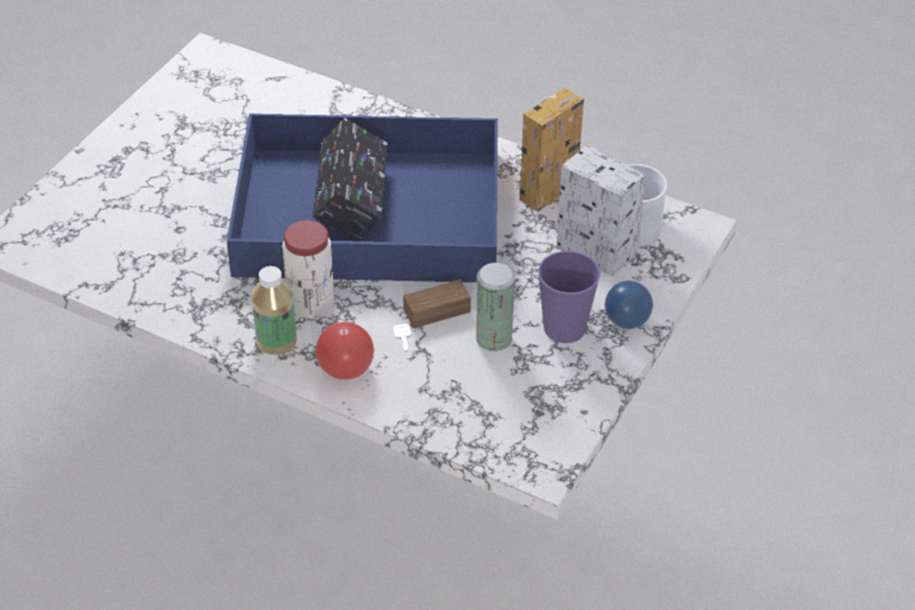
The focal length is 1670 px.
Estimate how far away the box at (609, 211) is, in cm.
250.5
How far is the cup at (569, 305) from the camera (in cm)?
244.1
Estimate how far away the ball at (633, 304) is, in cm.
238.6
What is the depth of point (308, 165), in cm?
270.1
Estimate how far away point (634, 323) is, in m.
2.417
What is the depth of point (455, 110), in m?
3.990
